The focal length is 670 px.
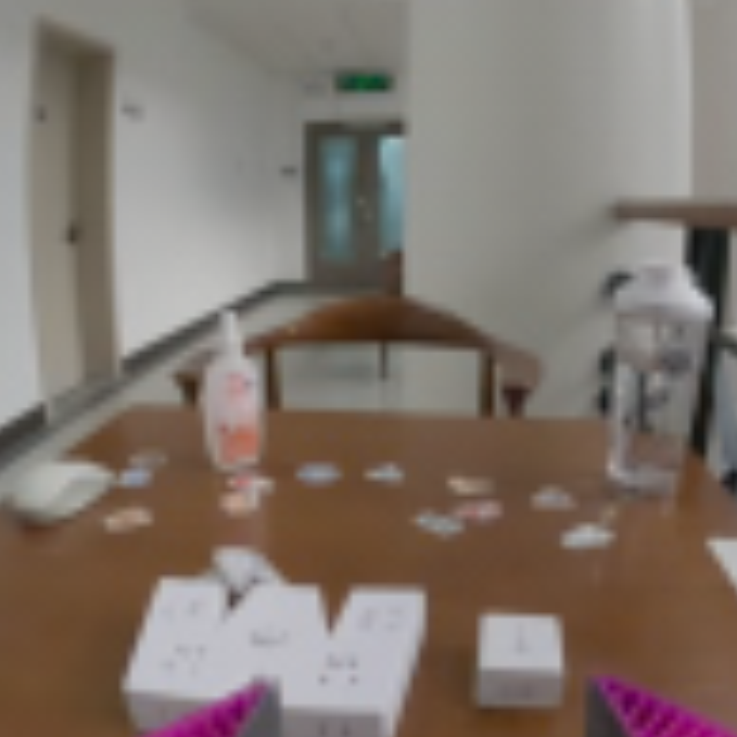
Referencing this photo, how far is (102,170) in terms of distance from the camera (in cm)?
365.0

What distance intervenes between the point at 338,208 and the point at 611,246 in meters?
6.25

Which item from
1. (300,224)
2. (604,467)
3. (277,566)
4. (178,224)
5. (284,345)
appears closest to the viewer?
(277,566)

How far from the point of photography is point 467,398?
1840mm

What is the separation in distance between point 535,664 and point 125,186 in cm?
425.8

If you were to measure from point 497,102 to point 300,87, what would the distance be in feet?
21.03

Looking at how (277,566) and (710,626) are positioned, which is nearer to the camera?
(710,626)

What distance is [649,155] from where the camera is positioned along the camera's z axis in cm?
156.0

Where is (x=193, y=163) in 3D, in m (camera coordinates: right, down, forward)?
(-1.427, -1.679, 5.107)

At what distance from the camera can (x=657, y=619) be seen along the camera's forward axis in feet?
1.24

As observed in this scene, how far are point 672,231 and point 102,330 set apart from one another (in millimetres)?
3329

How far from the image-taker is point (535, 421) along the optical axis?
77.9 cm

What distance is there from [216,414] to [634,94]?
1.43m

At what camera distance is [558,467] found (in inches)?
25.27

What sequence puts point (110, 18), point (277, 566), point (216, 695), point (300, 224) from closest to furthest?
point (216, 695) < point (277, 566) < point (110, 18) < point (300, 224)

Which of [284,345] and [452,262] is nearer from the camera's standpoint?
[284,345]

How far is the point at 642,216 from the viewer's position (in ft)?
4.58

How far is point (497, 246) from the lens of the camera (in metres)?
1.64

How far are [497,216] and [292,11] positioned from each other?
4348 millimetres

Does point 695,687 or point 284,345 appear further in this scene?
point 284,345

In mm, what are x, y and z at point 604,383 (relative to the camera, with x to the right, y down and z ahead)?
(600, 32, 1630)

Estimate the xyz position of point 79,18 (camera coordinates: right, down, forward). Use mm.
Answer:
(-1655, -2005, 3112)

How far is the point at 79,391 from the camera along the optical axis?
3755mm
